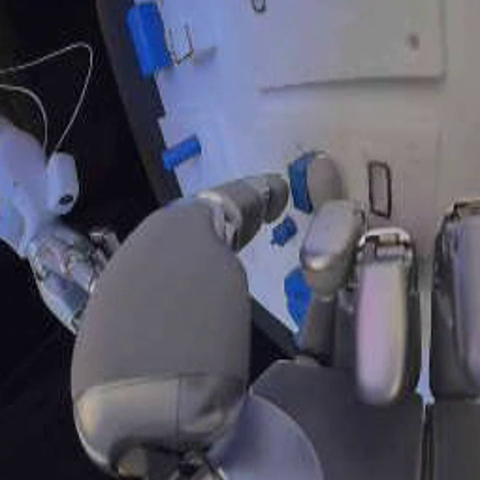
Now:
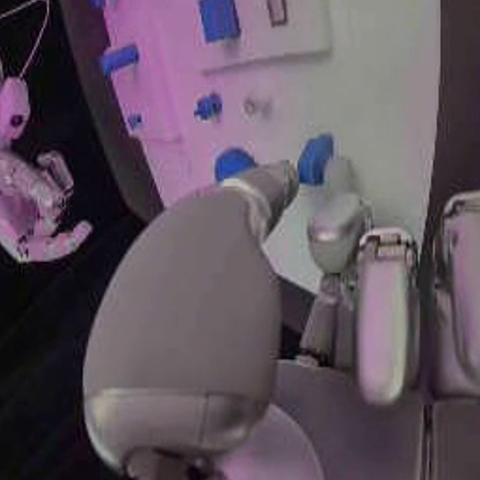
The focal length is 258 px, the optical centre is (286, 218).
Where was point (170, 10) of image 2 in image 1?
[239, 123]
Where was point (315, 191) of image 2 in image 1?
hidden
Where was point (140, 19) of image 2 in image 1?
[200, 111]
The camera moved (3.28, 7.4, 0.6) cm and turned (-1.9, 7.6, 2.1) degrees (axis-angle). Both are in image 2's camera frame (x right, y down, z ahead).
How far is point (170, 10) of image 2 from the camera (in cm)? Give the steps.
Match in image 1: (239, 123)
Lens distortion: too large to triangulate
Depth by eye ≈ 16.9 cm
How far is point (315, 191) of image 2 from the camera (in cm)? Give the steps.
Match in image 1: hidden, so can't triangulate
Depth by eye ≈ 17.5 cm
